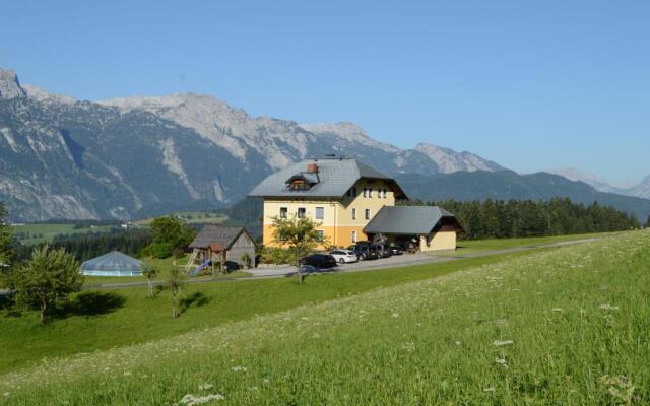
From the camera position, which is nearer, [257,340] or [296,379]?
[296,379]

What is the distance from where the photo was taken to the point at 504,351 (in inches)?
370

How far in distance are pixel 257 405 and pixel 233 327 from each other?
870 inches

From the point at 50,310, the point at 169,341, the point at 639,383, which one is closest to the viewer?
the point at 639,383

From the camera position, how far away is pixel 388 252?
77.2 m

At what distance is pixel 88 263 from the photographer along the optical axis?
7175 cm

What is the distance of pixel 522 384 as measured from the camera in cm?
784

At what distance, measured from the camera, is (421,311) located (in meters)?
19.2

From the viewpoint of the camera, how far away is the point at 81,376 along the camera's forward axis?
16.5 m

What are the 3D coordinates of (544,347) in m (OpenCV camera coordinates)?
(3.38, 2.22, 9.26)

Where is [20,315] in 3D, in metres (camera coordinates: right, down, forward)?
(-23.31, 8.60, 46.22)

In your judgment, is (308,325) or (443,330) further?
(308,325)

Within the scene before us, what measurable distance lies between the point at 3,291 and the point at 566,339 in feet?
180

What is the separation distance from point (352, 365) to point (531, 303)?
22.3 ft

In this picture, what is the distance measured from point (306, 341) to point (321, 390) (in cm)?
754

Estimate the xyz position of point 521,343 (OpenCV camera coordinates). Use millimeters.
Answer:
(3185, 2279, 9773)

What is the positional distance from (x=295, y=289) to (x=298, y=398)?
45.1 m

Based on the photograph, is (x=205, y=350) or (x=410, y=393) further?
(x=205, y=350)

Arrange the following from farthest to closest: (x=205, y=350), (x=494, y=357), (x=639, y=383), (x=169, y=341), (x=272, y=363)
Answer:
(x=169, y=341)
(x=205, y=350)
(x=272, y=363)
(x=494, y=357)
(x=639, y=383)

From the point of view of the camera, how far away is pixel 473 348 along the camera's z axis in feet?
33.2

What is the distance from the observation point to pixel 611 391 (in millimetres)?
6711

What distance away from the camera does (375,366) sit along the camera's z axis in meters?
9.88

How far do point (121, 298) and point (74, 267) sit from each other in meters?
5.01
